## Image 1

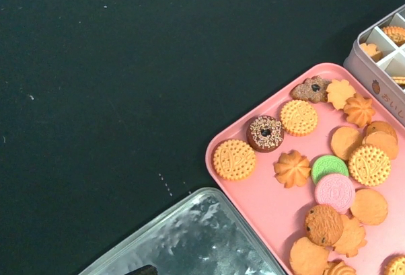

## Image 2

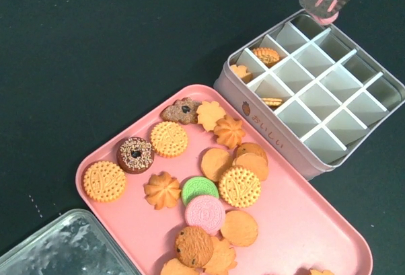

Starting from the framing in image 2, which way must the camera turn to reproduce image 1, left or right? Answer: Left
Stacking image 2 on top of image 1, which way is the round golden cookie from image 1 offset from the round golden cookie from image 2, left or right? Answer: Right
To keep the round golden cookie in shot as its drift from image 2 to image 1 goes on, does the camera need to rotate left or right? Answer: Right
